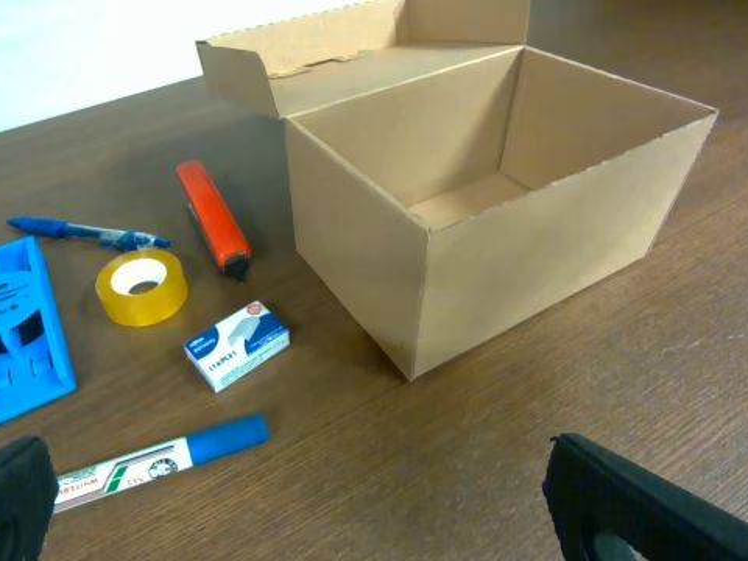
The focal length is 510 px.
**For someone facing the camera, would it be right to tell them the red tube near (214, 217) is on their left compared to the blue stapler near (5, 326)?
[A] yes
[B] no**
[A] yes

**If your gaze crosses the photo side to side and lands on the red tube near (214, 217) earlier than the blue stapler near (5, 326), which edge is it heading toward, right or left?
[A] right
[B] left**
[B] left

